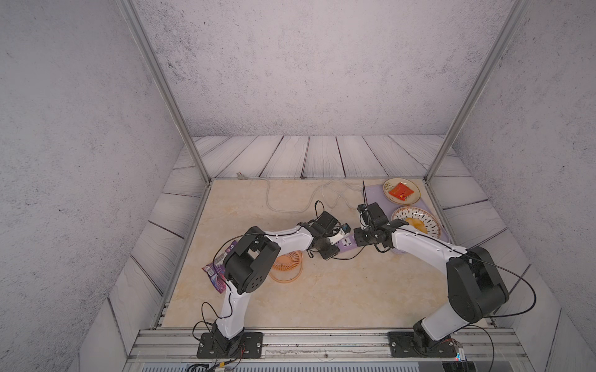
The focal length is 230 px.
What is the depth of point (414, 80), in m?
0.891
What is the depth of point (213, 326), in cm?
64.7
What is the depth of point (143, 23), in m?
0.754
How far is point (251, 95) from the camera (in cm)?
93.8
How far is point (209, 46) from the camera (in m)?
0.808
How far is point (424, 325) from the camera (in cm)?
64.0
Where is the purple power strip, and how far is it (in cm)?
(349, 242), 95.3 cm
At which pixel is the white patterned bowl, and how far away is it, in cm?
(432, 225), 101.9 cm
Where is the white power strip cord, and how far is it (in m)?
(331, 184), 1.220 m
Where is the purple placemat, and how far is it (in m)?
(375, 193), 1.162 m
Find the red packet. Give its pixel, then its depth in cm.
(402, 190), 114.7 cm
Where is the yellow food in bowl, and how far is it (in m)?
(418, 224), 1.000 m
